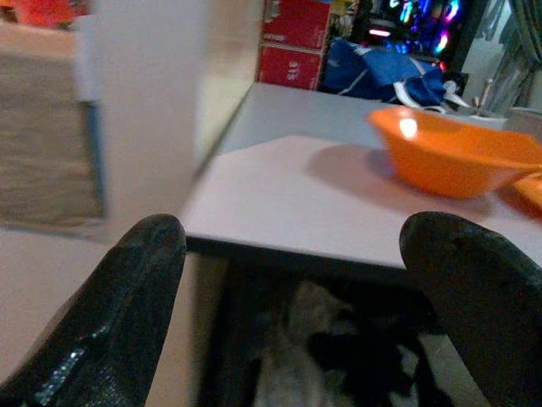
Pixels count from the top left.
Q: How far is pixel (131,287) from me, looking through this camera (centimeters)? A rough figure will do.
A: I'd estimate 6 cm.
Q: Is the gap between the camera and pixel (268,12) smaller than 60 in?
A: Yes.
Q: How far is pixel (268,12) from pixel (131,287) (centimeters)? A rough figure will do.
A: About 85 cm apart.
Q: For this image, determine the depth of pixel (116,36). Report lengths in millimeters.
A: That's 251 mm.
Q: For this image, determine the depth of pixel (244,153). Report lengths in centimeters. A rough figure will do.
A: 34 cm or so.
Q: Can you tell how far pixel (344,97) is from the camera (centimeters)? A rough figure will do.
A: That's 79 cm.
